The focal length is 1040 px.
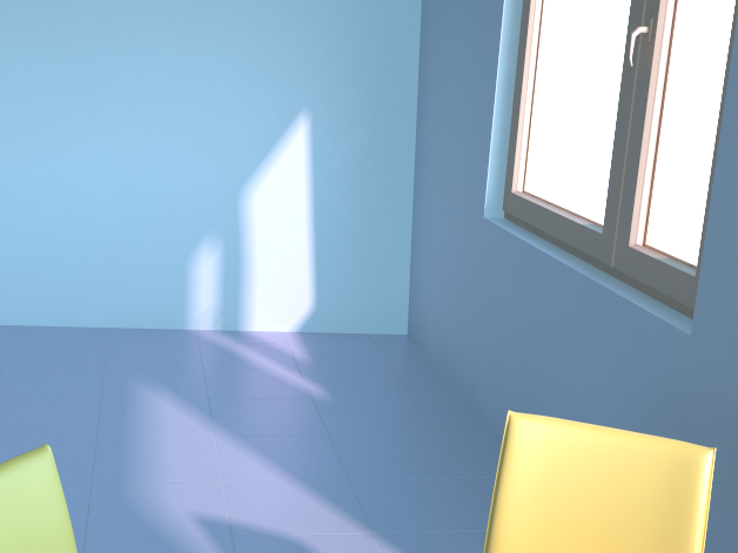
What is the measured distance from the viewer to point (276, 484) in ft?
10.3

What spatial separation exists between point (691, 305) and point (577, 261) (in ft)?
2.15

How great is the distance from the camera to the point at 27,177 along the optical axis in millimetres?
4383

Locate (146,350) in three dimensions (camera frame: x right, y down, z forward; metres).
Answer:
(-0.93, 0.31, 4.31)

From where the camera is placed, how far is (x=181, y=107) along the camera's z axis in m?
4.49

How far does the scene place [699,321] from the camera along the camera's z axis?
235 cm

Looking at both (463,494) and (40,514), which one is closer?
(40,514)

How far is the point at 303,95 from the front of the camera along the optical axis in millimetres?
4602

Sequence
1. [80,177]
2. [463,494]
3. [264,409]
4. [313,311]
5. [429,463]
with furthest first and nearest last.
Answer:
[313,311] → [80,177] → [264,409] → [429,463] → [463,494]

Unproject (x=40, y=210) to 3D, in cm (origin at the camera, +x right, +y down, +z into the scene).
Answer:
(-142, -29, 442)

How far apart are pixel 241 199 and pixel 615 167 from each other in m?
2.09

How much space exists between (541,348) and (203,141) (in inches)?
77.4

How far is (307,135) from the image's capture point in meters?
4.62

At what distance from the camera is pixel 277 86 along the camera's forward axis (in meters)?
4.57

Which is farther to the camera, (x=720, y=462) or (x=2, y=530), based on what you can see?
(x=720, y=462)

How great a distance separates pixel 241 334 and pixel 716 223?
2.71 m

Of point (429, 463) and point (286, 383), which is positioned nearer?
point (429, 463)

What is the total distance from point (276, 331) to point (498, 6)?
1.80 meters

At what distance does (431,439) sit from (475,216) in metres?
0.86

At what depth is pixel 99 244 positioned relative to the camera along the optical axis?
177 inches

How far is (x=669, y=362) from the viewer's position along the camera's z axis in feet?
8.13

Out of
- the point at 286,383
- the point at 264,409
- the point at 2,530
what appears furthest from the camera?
the point at 286,383

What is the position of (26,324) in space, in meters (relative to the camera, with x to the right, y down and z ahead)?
(-1.52, 0.21, 4.53)
